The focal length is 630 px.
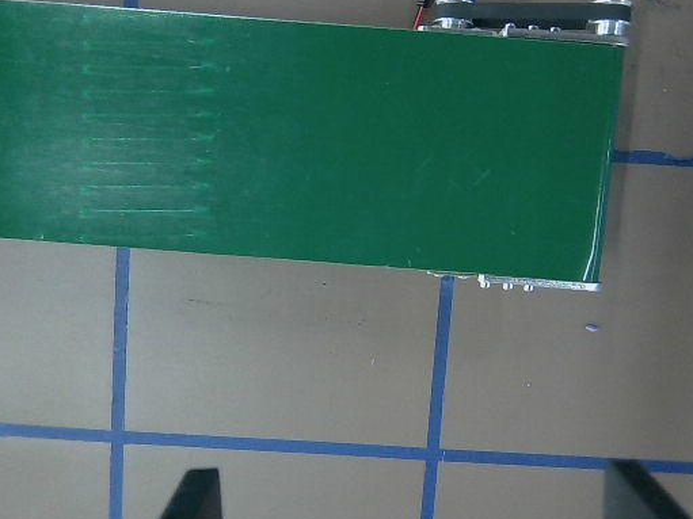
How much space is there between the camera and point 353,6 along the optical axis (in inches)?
17.59

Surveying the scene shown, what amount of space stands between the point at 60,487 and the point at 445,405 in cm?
30.9

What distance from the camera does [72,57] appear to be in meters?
0.388

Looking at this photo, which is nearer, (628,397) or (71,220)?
(71,220)

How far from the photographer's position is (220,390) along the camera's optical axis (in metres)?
0.489

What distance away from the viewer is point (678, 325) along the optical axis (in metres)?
0.476

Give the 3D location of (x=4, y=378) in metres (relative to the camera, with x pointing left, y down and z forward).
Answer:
(0.262, 0.092, 0.490)

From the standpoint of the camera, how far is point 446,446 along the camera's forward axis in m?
0.492

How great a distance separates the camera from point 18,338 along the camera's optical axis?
485 mm

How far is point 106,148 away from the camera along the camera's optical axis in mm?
395

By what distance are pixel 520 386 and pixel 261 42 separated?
1.033ft

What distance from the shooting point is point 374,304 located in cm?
47.8

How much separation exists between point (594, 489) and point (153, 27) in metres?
0.466

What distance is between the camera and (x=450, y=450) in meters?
0.493

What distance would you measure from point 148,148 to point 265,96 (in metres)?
0.080

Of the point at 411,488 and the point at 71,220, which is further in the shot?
the point at 411,488

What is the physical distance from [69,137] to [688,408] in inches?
19.25

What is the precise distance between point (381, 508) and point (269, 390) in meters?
0.130

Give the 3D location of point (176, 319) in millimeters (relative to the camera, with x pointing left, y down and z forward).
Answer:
(129, 45, 481)

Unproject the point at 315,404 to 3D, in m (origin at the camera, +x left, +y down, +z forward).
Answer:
(0.024, 0.112, 0.489)

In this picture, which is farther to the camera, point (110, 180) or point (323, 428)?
point (323, 428)
